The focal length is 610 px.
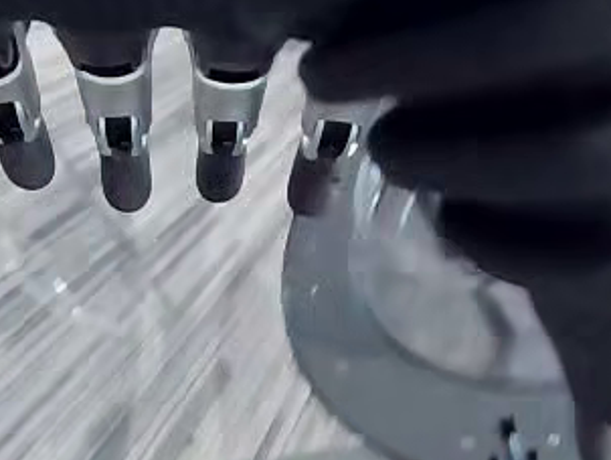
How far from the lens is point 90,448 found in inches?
19.22

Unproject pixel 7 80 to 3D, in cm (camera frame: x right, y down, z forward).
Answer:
(-6.5, -3.3, 12.9)

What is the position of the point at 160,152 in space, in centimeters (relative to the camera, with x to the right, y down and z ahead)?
(-16.6, -8.7, 68.8)

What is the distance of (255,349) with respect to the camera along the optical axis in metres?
0.69

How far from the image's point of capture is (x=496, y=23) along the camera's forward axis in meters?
0.07

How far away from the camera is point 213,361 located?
631 mm

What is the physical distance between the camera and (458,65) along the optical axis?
3.10 inches

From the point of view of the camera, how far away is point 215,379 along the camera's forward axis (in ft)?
2.05

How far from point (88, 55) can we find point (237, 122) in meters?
0.04

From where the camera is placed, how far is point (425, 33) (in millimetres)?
77

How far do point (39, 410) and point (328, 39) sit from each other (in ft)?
1.55

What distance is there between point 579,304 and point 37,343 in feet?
1.55

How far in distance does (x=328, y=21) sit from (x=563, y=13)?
0.03 metres

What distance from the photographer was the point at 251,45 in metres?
0.11

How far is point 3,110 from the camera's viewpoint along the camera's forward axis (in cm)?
14.0

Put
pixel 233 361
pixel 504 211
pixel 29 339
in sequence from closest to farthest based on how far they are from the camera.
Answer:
pixel 504 211
pixel 29 339
pixel 233 361

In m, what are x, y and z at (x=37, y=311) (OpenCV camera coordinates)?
(-0.226, 0.068, 0.493)

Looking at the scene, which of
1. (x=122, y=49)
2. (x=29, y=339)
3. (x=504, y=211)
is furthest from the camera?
(x=29, y=339)

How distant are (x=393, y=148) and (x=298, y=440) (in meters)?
0.65

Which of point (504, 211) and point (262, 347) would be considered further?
point (262, 347)
